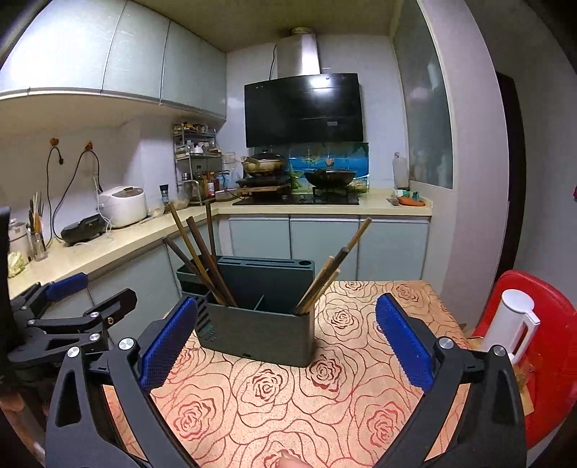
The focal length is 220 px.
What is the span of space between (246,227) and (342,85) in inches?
46.20

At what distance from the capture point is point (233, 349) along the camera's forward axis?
344mm

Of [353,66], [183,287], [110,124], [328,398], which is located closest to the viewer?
[328,398]

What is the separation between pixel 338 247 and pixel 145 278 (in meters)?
0.944

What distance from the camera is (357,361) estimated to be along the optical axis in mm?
317

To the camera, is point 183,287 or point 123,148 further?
point 123,148

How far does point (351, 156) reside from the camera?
1506mm

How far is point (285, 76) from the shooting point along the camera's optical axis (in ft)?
4.449

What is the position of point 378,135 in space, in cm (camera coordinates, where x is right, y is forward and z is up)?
(66.9, 140.0, 73.7)

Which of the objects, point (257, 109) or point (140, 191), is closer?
point (140, 191)

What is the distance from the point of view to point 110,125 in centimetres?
97.6

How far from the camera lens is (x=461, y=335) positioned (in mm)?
309

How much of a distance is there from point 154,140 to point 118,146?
29.0 centimetres

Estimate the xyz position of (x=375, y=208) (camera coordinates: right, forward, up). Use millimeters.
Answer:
(447, 1046, 141)

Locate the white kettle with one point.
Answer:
(511,323)

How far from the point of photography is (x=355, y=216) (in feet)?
3.563

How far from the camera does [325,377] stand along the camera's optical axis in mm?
295

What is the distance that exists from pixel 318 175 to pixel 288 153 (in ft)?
1.703
